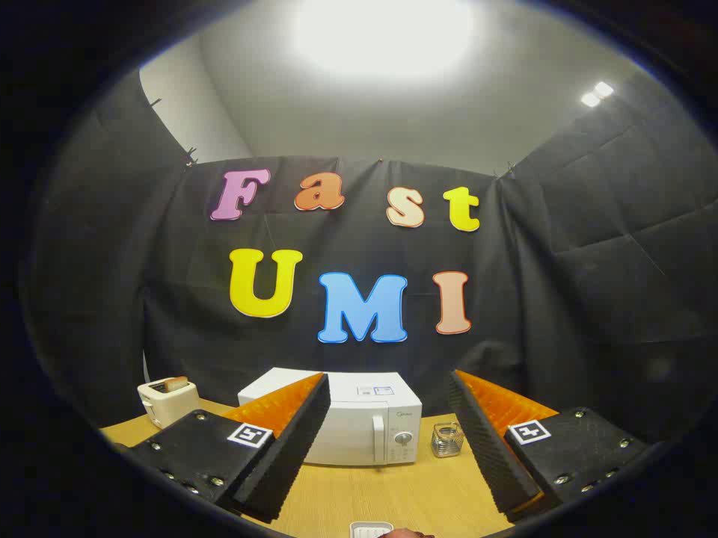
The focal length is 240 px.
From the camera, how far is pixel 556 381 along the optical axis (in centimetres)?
51.8

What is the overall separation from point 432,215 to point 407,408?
927 mm

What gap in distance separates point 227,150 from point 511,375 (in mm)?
2888

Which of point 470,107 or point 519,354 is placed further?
point 470,107

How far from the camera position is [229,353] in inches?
32.10

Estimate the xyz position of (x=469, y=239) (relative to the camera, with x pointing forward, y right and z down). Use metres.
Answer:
(1.027, 0.497, -0.159)

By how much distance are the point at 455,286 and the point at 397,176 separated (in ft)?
2.205

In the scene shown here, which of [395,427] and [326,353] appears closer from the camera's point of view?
[395,427]

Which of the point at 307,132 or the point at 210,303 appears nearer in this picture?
the point at 210,303

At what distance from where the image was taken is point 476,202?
3.586 ft

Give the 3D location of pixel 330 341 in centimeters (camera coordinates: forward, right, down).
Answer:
(88.2, -11.4, 31.2)

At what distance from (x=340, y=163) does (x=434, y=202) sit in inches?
20.74

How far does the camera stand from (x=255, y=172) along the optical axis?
1.083 meters

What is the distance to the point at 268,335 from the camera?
2.840 ft

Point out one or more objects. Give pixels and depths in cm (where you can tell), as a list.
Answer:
- microwave (361, 422): 40.5 cm
- white toaster (165, 400)
- small clear glass jar (446, 439)

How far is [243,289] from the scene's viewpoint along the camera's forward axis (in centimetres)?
90.7

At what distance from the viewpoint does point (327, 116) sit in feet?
6.342

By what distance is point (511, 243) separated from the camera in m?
0.946
